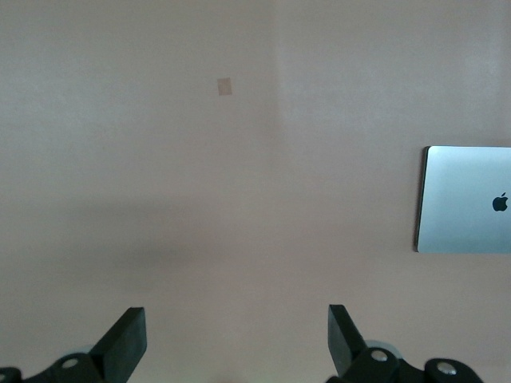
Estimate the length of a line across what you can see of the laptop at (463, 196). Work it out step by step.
Actual size ≈ 20.9 cm
Edges: (463, 147), (463, 252)
Size in pixels = 252 − 147 = 105 px
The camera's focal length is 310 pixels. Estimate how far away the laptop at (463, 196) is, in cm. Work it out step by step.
Distance = focal length × actual size ÷ size in pixels = 310 × 20.9 ÷ 105 = 61.7 cm
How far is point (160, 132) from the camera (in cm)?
56.6
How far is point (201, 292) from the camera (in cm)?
61.7
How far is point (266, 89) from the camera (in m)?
0.558
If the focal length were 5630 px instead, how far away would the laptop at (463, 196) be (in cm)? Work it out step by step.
Distance = focal length × actual size ÷ size in pixels = 5630 × 20.9 ÷ 105 = 1120.6 cm
